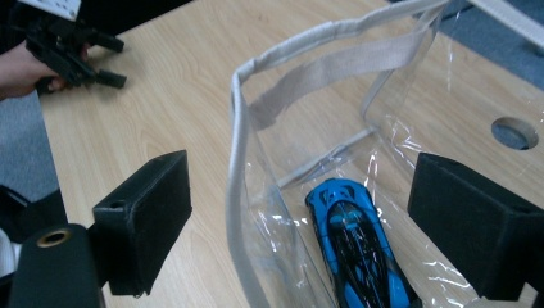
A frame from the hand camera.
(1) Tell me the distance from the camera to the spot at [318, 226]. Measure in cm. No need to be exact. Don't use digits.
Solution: Twenty-nine centimetres.
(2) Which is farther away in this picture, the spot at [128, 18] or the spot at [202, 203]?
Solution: The spot at [128, 18].
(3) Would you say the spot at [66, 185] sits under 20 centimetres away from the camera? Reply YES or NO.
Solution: NO.
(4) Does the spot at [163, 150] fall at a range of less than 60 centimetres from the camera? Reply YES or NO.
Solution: YES.
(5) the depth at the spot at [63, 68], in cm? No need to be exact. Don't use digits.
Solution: Thirty-nine centimetres.
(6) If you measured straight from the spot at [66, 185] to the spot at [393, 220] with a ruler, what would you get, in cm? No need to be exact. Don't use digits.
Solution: Forty-one centimetres.
